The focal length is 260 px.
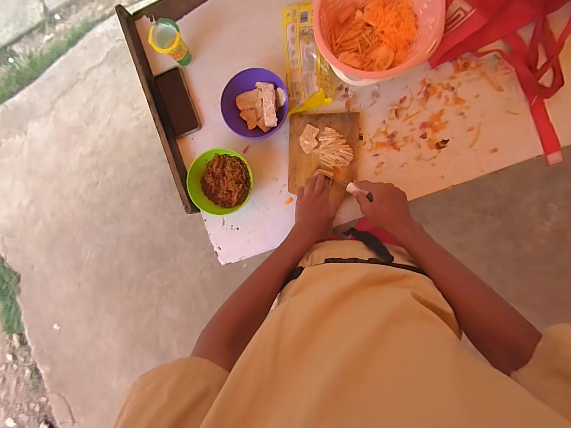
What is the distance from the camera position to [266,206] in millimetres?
659

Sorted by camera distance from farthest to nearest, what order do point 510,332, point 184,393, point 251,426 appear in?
point 510,332 > point 184,393 > point 251,426

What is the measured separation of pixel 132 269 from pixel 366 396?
167.9 cm

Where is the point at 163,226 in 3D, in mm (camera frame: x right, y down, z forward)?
(-703, 73, 1511)

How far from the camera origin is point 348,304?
12.57 inches

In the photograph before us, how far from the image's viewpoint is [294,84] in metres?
0.605

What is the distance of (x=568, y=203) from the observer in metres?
1.245

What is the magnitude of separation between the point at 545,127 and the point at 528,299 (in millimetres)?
1172

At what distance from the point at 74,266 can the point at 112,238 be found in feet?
0.915

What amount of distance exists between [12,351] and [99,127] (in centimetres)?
163.7

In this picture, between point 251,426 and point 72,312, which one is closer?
point 251,426

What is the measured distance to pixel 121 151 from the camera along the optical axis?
5.125ft

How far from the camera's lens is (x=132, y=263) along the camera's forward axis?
1.554m

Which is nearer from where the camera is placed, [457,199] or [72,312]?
[457,199]

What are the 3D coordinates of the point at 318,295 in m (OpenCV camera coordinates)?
(0.043, 0.106, 0.341)

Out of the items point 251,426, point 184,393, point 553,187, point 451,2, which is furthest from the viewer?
point 553,187

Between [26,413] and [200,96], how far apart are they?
2.478 m

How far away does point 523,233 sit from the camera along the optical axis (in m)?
1.266

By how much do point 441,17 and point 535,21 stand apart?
0.237 metres

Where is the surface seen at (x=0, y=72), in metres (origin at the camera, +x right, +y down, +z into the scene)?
(-1.999, -0.993, 1.832)

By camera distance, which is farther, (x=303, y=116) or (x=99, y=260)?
(x=99, y=260)

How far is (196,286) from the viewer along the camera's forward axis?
150.9 cm

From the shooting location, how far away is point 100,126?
157.8 centimetres
